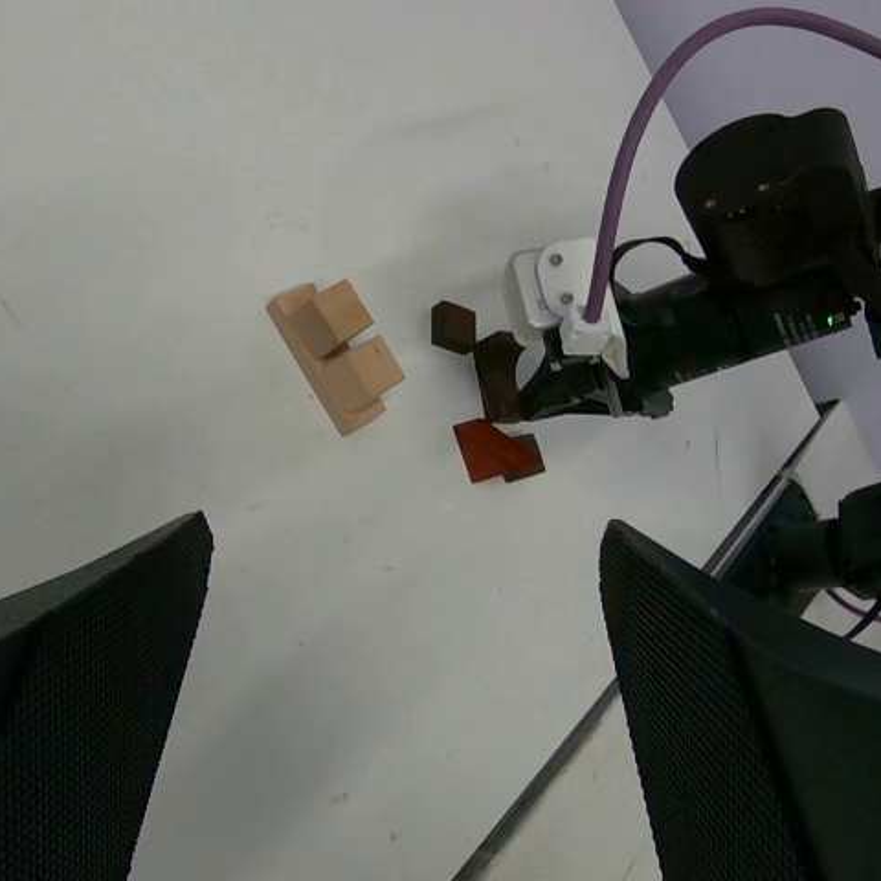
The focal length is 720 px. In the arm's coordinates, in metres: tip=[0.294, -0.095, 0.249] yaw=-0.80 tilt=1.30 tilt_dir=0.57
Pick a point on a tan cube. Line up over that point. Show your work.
Tan cube: pixel (334, 316)
Spot straight below the gripper: (123, 625)
Gap right in the picture ≈ 0.077 m
Gap up in the picture ≈ 0.169 m
Picture right, in the arm's axes = (cos(yaw), sin(yaw)) = (cos(-0.80), sin(-0.80)) = (0.697, -0.717)
Picture up, in the arm's axes = (-sin(yaw), cos(yaw)) = (0.717, 0.697)
Move = gap right × picture right + gap up × picture up = 0.077 × (0.697, -0.717) + 0.169 × (0.717, 0.697) = (0.175, 0.063) m
New position = tip + move = (0.294, -0.095) + (0.175, 0.063) = (0.469, -0.032) m
Distance to move = √(0.175² + 0.063²) = 0.186 m
Already lined up (within 0.02 m)? 0.186 ≥ 0.02, so no
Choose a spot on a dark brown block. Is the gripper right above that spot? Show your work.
Dark brown block: pixel (454, 322)
Spot straight below the gripper: (123, 625)
Gap right in the picture ≈ 0.183 m
Gap up in the picture ≈ 0.216 m
Picture right, in the arm's axes = (cos(yaw), sin(yaw)) = (cos(-0.80), sin(-0.80)) = (0.697, -0.717)
Picture up, in the arm's axes = (-sin(yaw), cos(yaw)) = (0.717, 0.697)
Move = gap right × picture right + gap up × picture up = 0.183 × (0.697, -0.717) + 0.216 × (0.717, 0.697) = (0.282, 0.019) m
New position = tip + move = (0.294, -0.095) + (0.282, 0.019) = (0.576, -0.076) m
Distance to move = √(0.282² + 0.019²) = 0.283 m
Lined up (within 0.02 m)? 0.283 ≥ 0.02, so no
